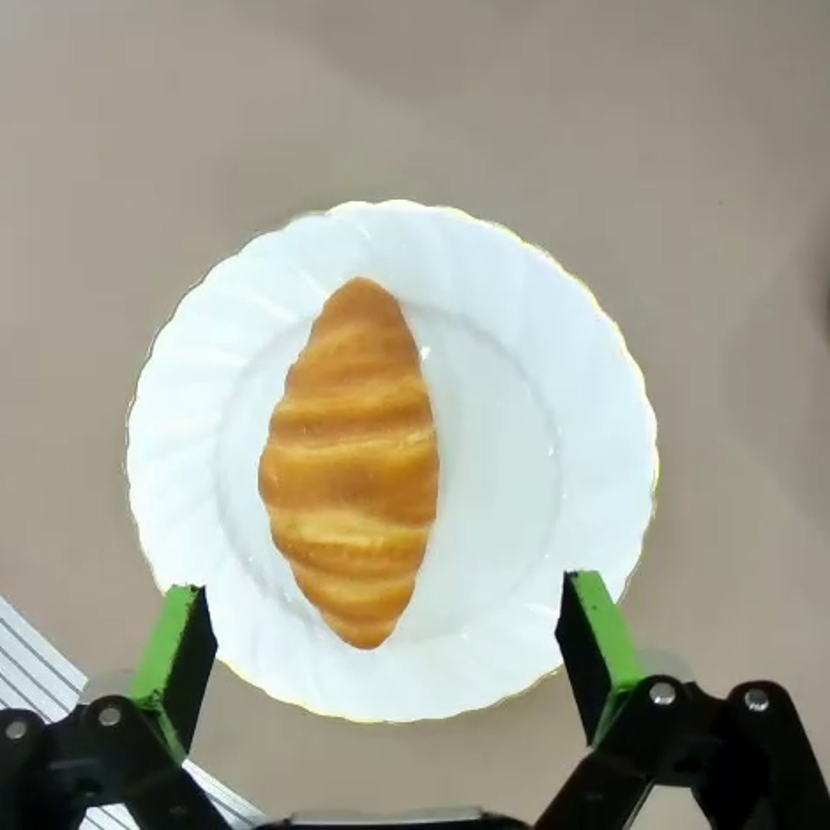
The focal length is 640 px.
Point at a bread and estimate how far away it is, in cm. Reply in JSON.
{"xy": [352, 460], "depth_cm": 21.9}
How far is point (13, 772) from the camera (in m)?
0.076
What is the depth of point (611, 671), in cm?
9.8
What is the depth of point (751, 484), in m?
0.244
